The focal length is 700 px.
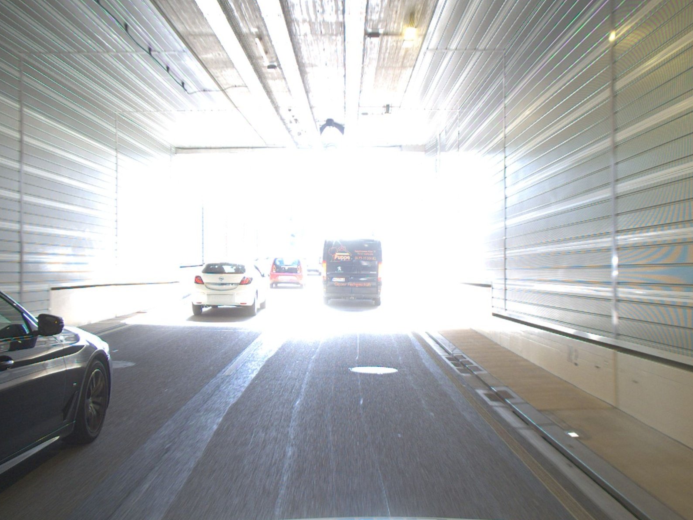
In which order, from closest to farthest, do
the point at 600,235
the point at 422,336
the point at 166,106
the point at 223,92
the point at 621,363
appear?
the point at 621,363 < the point at 600,235 < the point at 422,336 < the point at 223,92 < the point at 166,106

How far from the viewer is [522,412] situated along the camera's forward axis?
287 inches

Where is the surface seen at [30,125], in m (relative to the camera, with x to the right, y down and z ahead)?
(-5.66, -2.29, 12.63)

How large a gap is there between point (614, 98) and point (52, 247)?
34.8 feet

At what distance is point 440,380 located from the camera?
924 cm

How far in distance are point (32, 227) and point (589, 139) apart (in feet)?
31.9

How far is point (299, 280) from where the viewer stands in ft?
104

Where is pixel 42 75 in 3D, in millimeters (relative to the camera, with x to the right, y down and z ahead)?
(-5669, -3284, 13179)

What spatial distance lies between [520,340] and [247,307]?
8.67 meters

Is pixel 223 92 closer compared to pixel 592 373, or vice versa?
pixel 592 373

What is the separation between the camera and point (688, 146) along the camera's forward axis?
5786mm

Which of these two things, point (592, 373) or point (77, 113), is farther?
point (77, 113)

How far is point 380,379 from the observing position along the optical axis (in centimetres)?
921

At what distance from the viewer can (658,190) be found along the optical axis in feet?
20.9

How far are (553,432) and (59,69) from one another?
37.2ft

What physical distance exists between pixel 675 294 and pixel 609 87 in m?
2.53

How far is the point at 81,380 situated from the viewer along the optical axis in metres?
5.47

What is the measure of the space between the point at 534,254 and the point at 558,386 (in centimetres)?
243

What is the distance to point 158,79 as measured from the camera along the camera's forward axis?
14.2 metres

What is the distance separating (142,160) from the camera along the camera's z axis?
63.5ft

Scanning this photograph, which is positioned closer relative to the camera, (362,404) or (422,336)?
(362,404)

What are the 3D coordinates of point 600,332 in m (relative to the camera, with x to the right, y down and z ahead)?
(2.83, 0.76, 7.80)

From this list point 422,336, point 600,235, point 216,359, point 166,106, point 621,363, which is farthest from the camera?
point 166,106
